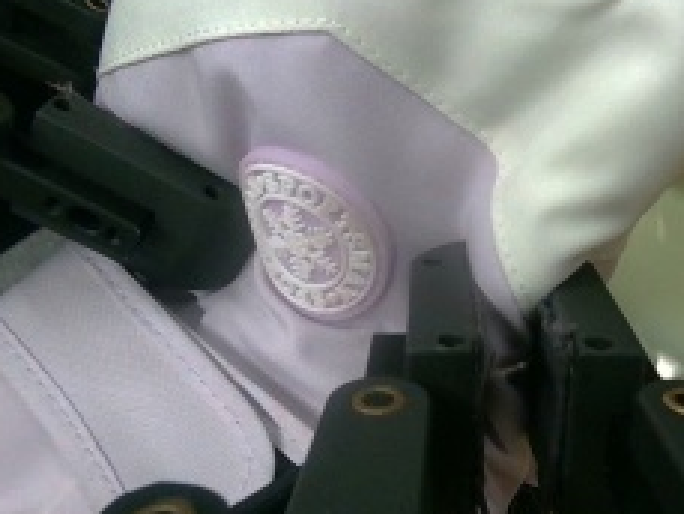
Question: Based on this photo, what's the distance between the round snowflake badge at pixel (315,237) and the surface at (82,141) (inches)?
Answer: 2

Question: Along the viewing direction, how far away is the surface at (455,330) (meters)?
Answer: 0.08

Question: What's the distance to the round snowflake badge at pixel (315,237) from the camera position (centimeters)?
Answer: 9

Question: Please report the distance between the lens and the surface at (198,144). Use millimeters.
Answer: 101

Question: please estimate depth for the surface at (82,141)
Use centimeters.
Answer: 11

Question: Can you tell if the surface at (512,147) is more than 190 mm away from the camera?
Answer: no

